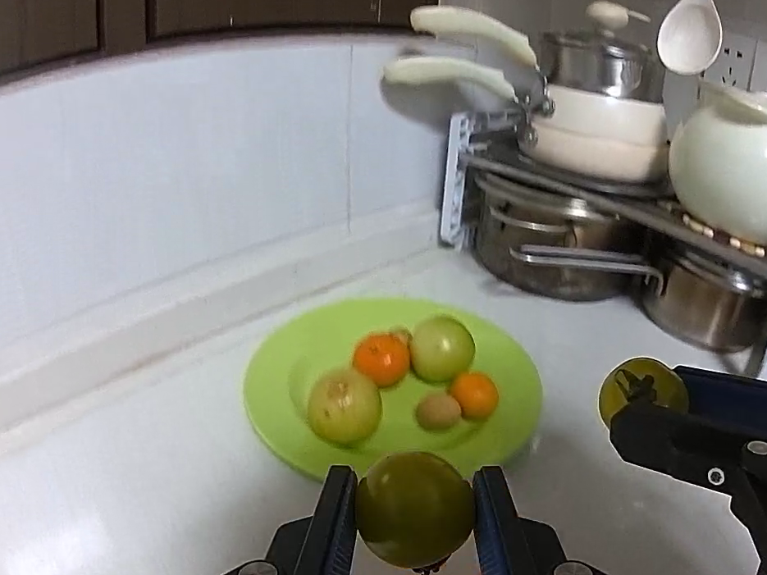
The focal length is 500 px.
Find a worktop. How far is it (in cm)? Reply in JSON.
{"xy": [52, 534], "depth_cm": 24.3}
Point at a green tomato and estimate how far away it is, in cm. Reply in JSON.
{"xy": [414, 507], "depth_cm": 10.4}
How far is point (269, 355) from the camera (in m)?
0.381
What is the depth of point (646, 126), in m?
0.422
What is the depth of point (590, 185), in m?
0.433
